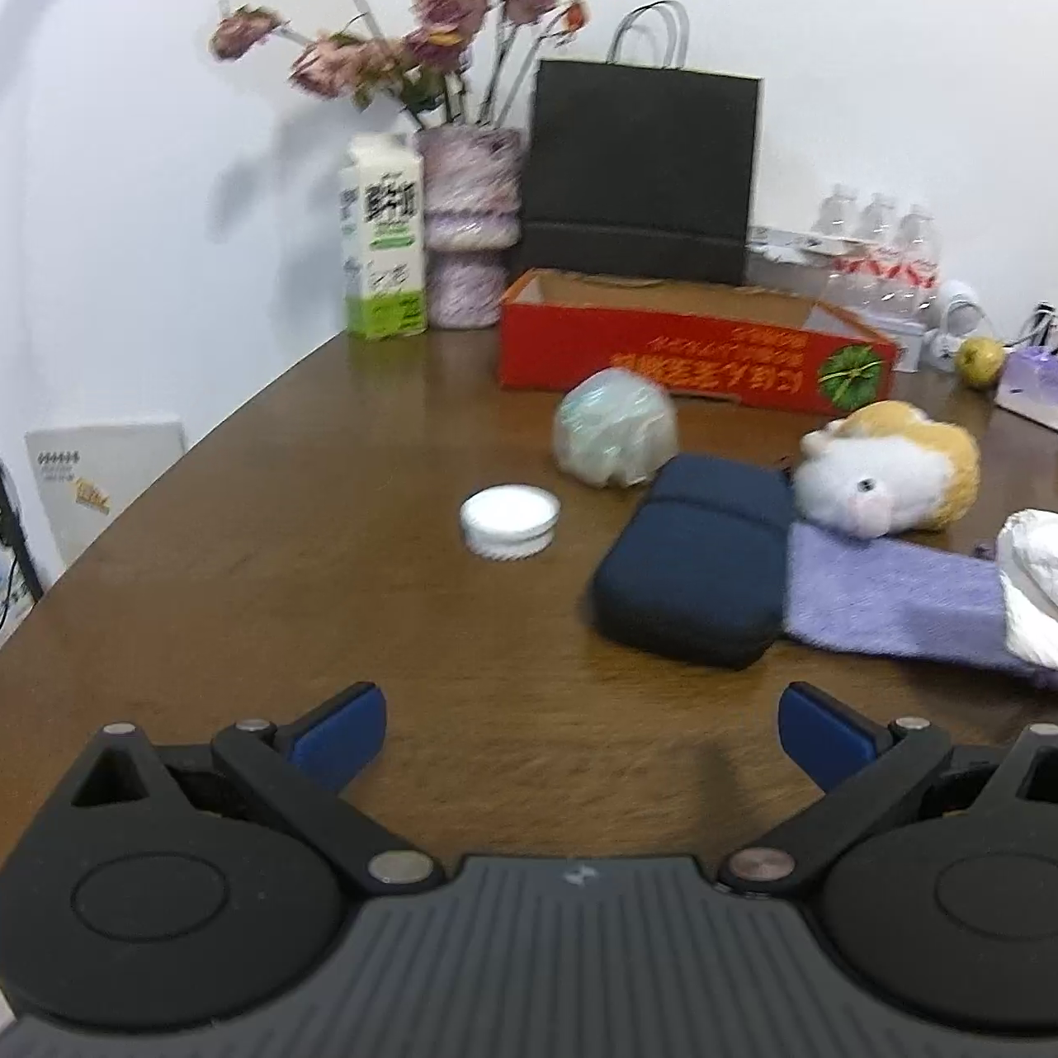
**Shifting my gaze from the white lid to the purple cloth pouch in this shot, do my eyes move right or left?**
Right.

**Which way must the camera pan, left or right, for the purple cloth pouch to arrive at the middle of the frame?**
Right.

